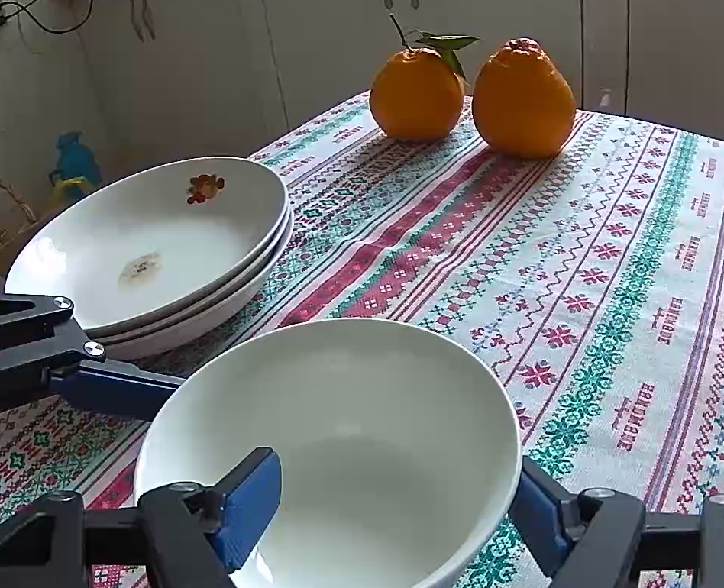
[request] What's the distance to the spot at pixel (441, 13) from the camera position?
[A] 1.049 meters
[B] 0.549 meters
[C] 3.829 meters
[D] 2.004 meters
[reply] [A]
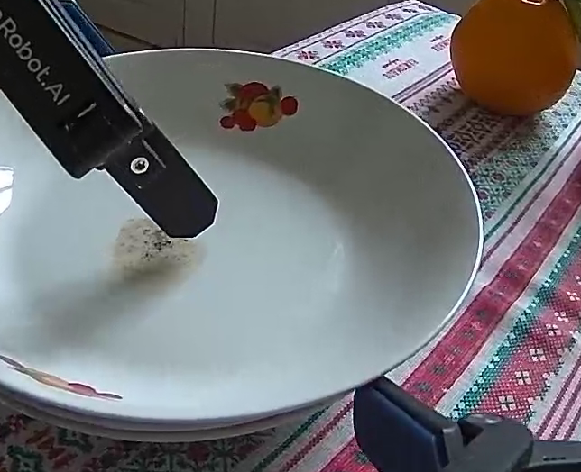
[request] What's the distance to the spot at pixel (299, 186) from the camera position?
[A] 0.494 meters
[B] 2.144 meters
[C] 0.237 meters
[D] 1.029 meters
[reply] [C]
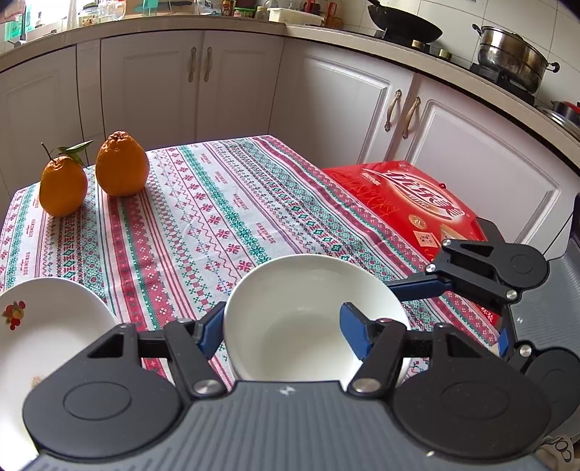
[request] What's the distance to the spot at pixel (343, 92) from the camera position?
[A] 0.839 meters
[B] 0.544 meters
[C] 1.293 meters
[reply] [A]
